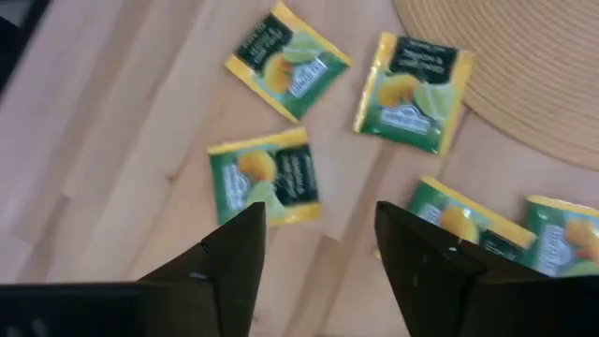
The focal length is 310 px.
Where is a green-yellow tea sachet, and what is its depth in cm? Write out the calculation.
Pixel: (263, 167)
Edge pixels: (214, 190), (314, 172)
Size in pixels = sqrt((314 - 214)^2 + (190 - 172)^2) = 102 px
Physical size ≈ 7.5 cm
Distance from the camera = focal length * physical size / size in pixels = 310 * 7.5 / 102 = 22.8 cm
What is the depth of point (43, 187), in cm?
25.2
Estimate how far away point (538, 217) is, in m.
0.195
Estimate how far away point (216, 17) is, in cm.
25.0
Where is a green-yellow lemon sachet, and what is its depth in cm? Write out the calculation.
Pixel: (408, 110)
Edge pixels: (400, 142), (427, 43)
Size in pixels = sqrt((427 - 400)^2 + (142 - 43)^2) = 103 px
Physical size ≈ 7.5 cm
Distance from the camera = focal length * physical size / size in pixels = 310 * 7.5 / 103 = 22.6 cm
